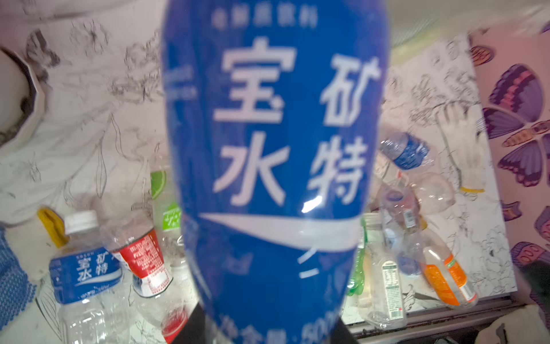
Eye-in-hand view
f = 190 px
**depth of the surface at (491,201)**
48.8 centimeters.

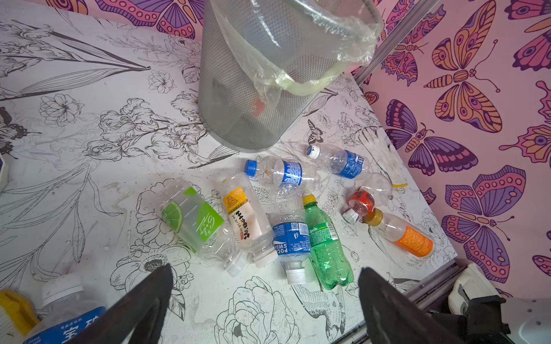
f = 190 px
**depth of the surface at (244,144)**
40.7 centimeters.

